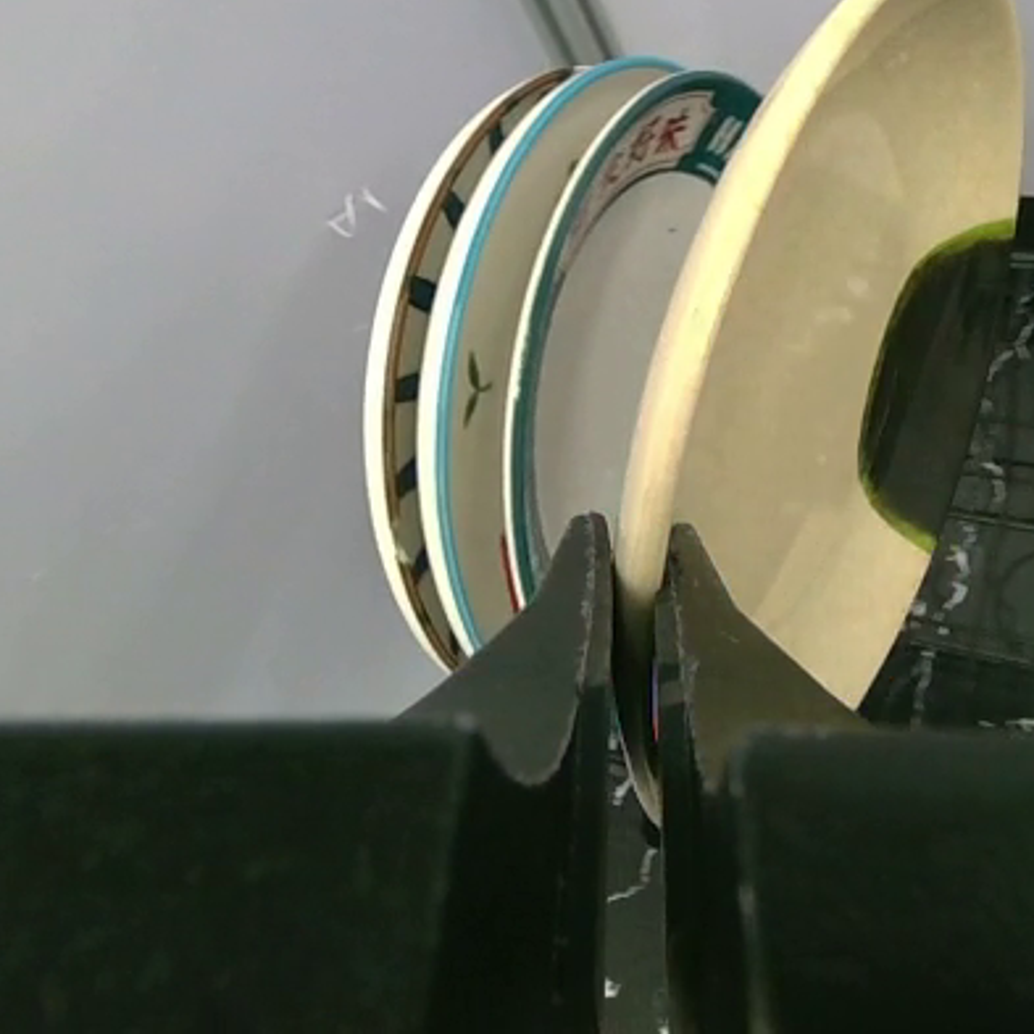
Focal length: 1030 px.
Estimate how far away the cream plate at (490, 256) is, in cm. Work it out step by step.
Actual span ≈ 13.6 cm
Edges: (437, 581), (589, 70)
Apparent span = √((589 − 437)² + (581 − 70)²) = 533 px
Distance = focal length × actual span ÷ apparent span = 1030 × 13.6 ÷ 533 = 26.3 cm
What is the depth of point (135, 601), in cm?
39.4
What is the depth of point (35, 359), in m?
0.35
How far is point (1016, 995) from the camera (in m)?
0.03
